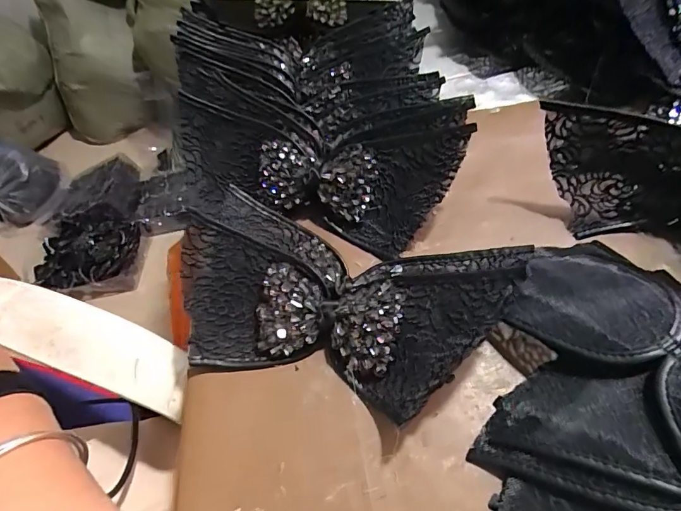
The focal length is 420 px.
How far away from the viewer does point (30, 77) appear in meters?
1.311

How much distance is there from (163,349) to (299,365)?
0.133m

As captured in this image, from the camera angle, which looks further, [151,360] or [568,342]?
[151,360]

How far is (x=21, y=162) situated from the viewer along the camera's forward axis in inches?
50.64

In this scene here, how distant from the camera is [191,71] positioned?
34.5 centimetres

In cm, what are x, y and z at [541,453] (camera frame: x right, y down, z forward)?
(9.9, 9.7, 20.9)

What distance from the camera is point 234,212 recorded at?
308 millimetres

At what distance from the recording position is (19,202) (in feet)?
4.083

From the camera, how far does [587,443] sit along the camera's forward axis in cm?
20.2

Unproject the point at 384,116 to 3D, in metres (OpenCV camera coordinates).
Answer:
(0.034, -0.108, 0.330)

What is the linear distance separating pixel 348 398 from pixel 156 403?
0.514 ft

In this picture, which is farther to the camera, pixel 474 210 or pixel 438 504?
pixel 474 210

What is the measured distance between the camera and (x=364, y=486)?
222 mm

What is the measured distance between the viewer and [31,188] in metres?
1.269

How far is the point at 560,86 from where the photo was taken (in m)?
0.399

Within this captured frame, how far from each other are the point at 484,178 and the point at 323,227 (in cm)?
13.3

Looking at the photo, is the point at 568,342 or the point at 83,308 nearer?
the point at 568,342

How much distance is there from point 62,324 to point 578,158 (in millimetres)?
408

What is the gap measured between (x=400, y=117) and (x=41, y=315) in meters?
0.329

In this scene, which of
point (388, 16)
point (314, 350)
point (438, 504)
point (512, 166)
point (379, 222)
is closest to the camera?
point (438, 504)

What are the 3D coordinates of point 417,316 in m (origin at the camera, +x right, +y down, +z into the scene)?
(0.046, 0.036, 0.250)

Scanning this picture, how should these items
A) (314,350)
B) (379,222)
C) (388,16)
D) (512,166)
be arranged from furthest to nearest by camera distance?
(388,16) → (512,166) → (379,222) → (314,350)

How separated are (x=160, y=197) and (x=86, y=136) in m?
0.525
